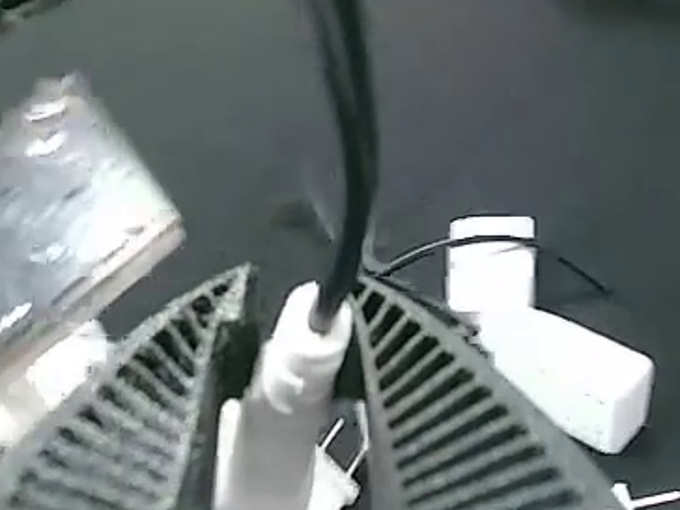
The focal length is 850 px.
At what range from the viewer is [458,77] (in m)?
0.462

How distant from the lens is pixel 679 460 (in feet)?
0.906

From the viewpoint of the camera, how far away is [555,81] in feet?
1.446

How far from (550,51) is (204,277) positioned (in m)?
0.229

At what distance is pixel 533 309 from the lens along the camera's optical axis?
331 millimetres

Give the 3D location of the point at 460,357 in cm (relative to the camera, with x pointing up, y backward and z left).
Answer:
(-1.3, -10.8, -1.5)

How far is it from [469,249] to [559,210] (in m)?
0.059

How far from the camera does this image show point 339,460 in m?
0.302

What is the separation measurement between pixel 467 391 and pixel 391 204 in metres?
0.296

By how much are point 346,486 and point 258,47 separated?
33.1 centimetres

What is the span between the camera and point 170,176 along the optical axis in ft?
1.474

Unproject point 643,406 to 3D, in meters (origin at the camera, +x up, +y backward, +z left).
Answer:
(-0.048, -0.278, -0.097)

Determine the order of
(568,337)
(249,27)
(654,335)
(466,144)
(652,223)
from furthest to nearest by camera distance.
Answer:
(249,27) → (466,144) → (652,223) → (654,335) → (568,337)

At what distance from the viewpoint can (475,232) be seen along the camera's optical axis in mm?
344

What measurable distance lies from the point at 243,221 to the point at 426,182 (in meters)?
0.090

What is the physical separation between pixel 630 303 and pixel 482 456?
0.825 ft

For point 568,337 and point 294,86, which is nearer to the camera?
point 568,337

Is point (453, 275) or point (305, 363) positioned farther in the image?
point (453, 275)

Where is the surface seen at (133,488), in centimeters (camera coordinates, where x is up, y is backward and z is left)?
(-2.4, -8.9, 2.1)

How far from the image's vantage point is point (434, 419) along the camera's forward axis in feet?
0.326

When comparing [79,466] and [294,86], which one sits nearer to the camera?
[79,466]

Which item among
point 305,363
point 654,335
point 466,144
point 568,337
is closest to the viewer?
point 305,363

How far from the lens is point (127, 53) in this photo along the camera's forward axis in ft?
1.854
